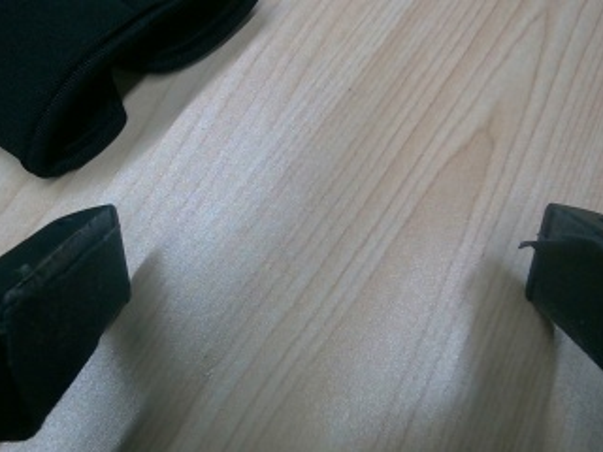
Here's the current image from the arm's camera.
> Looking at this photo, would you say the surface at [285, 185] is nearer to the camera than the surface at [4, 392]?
no
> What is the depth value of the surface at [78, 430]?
Depth: 8.3 cm.
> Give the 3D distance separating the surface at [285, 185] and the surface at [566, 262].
Just about 6.4 cm.
